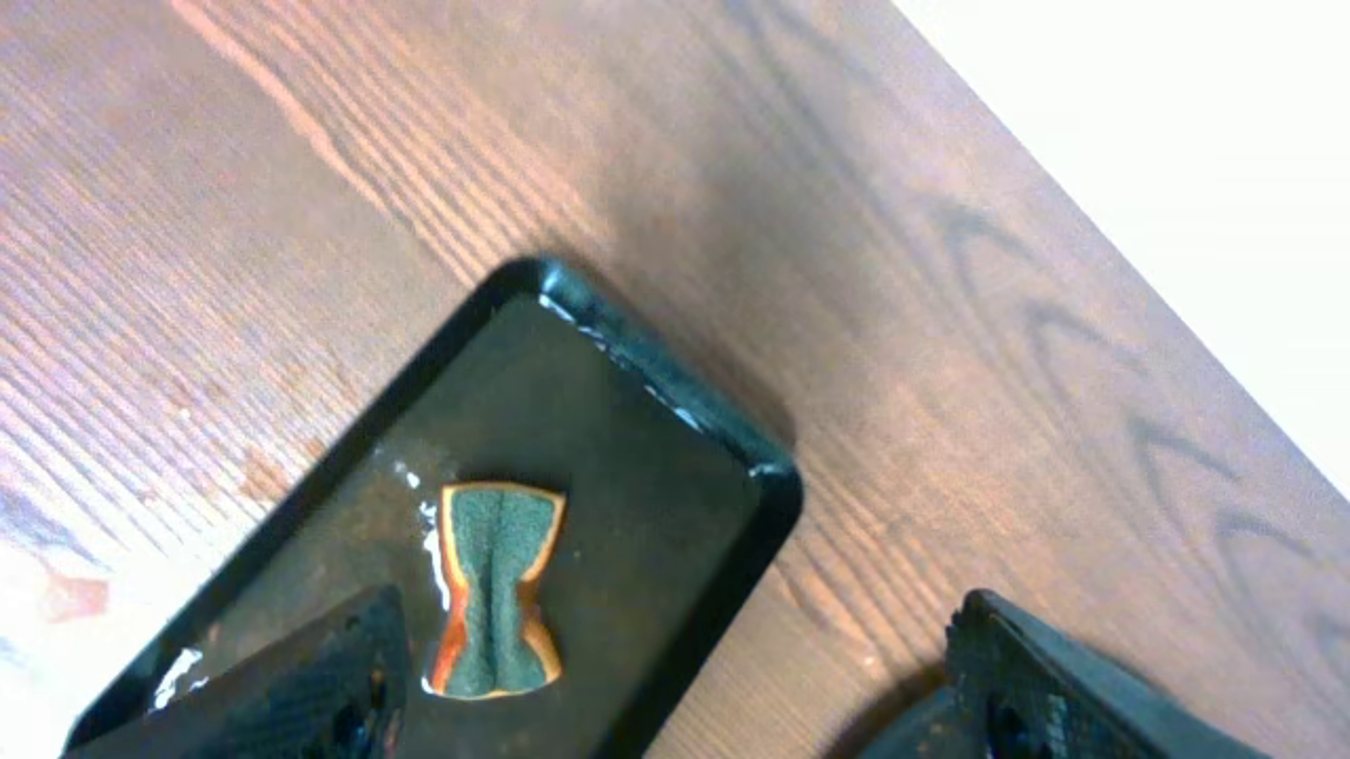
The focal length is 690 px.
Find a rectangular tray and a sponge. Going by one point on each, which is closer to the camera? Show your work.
Rectangular tray: at (541, 399), depth: about 34.7 cm
Sponge: at (498, 517), depth: about 30.4 cm
Compare the depths: 30.4 < 34.7
Closer: sponge
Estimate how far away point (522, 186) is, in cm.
36.6
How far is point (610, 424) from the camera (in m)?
0.355
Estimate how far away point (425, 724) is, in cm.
30.9
